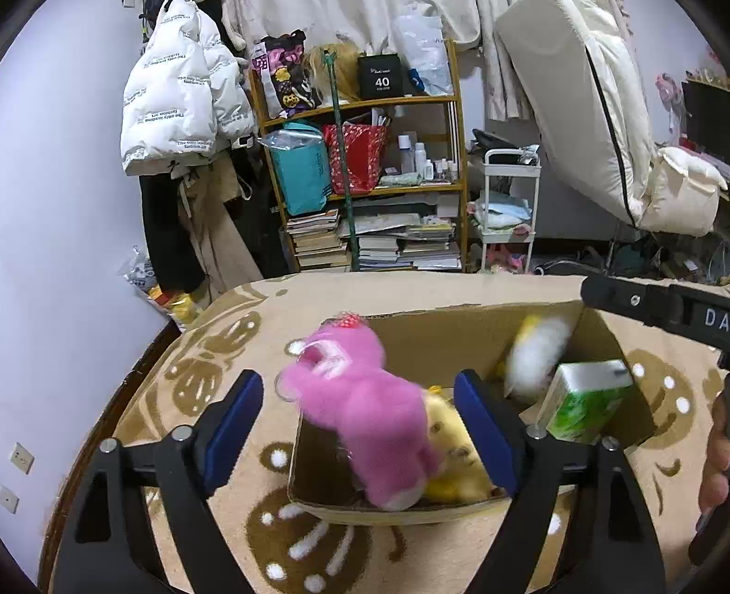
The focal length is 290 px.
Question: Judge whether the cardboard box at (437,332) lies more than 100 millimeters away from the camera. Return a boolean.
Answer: True

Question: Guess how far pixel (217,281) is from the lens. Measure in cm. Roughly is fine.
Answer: 104 centimeters.

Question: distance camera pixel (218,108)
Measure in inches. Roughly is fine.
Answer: 26 inches.

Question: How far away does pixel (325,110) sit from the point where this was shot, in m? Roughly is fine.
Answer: 0.80 meters.

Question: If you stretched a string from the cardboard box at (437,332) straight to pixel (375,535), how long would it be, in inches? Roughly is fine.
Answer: 7 inches.

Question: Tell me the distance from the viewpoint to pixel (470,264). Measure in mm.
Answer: 1085 millimeters.

